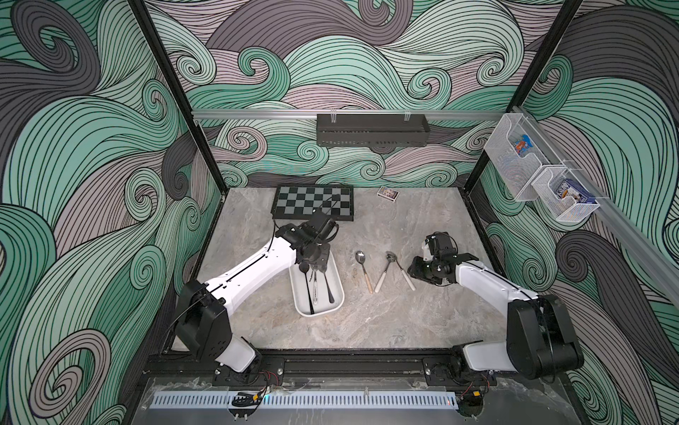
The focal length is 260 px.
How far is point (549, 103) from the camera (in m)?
0.808
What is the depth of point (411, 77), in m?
0.892
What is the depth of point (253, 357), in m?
0.639
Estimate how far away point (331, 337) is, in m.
0.815
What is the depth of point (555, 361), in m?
0.421
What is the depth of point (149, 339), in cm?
78.2
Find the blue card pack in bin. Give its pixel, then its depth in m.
(566, 187), 0.686 m
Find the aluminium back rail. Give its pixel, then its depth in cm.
(349, 112), 95.9 cm
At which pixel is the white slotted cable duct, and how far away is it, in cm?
(323, 399), 71.2 cm
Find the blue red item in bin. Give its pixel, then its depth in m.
(522, 146), 0.848 m
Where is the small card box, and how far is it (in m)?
(391, 194), 1.199 m
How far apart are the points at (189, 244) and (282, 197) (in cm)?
41.0
